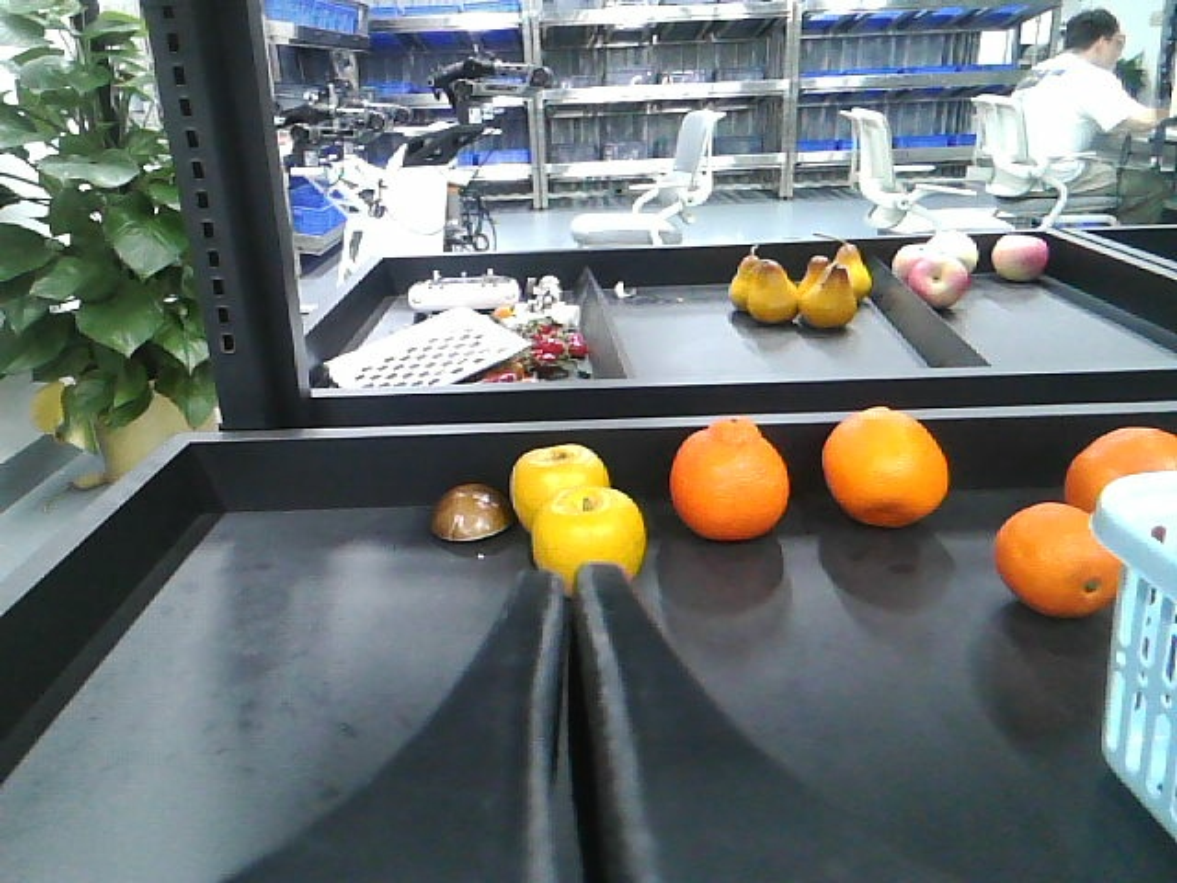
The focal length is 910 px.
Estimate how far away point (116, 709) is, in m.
0.581
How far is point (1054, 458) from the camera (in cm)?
82.8
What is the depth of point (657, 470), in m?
0.828
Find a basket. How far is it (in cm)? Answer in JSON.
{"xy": [1133, 519], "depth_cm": 44.9}
